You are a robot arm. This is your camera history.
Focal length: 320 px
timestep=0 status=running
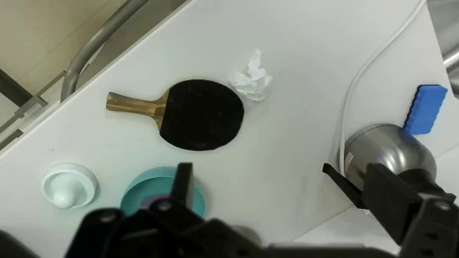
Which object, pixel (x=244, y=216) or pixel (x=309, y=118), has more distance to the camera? Pixel (x=244, y=216)
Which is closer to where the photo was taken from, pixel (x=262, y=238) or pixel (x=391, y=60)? Pixel (x=391, y=60)
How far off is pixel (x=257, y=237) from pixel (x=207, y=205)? ~7.2 inches
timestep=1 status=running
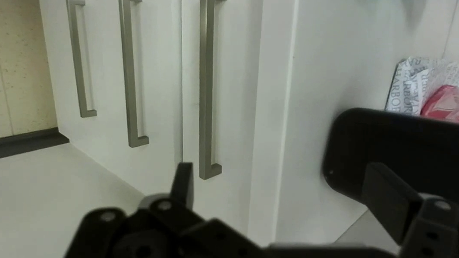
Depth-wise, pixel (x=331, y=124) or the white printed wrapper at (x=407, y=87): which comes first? Pixel (x=331, y=124)
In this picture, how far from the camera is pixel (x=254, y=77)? ~14.6 inches
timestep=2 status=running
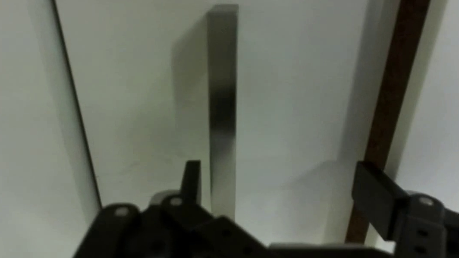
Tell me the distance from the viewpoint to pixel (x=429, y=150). ~5.8 inches
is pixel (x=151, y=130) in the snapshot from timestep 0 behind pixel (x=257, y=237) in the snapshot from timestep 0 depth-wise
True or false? False
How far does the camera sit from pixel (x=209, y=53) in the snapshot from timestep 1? ~15.1 inches
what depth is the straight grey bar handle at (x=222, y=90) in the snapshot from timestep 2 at ~5.5 inches
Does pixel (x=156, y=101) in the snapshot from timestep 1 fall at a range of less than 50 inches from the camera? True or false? True
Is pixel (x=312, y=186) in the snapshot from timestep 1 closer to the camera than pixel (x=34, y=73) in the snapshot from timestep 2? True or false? False
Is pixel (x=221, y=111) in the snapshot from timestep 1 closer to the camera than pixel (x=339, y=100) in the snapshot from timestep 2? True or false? False
